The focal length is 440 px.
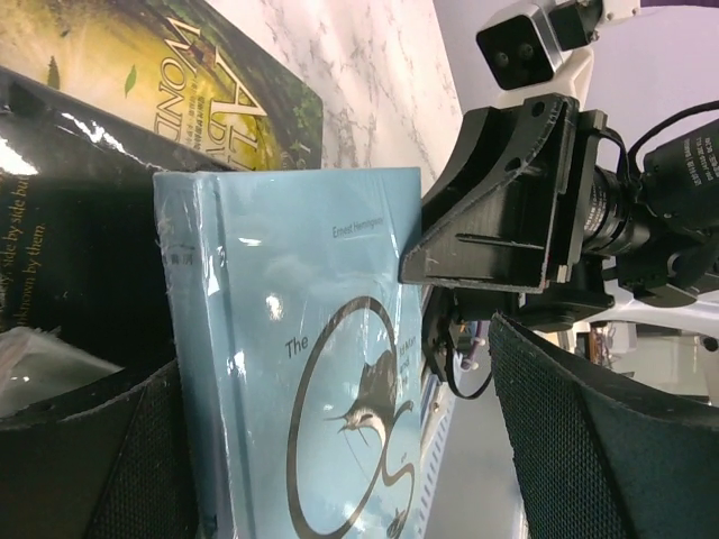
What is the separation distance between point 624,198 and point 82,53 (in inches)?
10.93

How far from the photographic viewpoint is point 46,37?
13.5 cm

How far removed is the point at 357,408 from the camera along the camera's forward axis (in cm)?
16.5

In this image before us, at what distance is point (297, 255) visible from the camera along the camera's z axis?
12.9cm

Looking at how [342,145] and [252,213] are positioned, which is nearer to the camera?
[252,213]

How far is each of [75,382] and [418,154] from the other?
0.399m

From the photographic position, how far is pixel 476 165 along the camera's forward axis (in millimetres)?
247

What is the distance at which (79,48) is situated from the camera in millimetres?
143

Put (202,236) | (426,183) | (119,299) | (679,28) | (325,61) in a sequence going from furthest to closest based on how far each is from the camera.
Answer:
(679,28), (426,183), (325,61), (119,299), (202,236)

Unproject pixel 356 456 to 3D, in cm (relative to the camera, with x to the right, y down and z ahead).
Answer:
(-0.4, 7.0, 16.5)

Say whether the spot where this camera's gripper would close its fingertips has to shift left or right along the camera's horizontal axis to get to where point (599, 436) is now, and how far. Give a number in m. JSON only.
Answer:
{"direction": "right", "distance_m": 0.043}

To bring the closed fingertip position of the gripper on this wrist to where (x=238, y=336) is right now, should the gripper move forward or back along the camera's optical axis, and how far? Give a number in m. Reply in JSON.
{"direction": "back", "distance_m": 0.043}

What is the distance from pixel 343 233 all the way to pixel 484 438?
1.640 feet

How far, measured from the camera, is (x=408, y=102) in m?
0.448

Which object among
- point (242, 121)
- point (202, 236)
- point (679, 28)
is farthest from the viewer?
point (679, 28)

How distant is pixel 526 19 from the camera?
23.1 centimetres

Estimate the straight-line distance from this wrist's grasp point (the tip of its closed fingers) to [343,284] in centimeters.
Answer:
1.6

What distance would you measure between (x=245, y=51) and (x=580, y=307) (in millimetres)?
336

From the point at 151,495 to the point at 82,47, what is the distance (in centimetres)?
14.1

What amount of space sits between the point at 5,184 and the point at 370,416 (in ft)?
0.451

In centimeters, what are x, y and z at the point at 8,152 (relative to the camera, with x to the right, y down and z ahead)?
(-8.4, -2.8, 10.3)

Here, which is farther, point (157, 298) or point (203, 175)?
point (157, 298)

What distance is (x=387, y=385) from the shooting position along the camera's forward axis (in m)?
0.187

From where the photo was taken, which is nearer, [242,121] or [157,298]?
[157,298]

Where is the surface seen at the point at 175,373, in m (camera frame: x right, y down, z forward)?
(-0.044, 0.024, 0.101)

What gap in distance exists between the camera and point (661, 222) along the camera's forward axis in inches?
11.19

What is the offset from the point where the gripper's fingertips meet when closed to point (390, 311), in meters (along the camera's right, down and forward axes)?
(0.012, -0.001, 0.041)
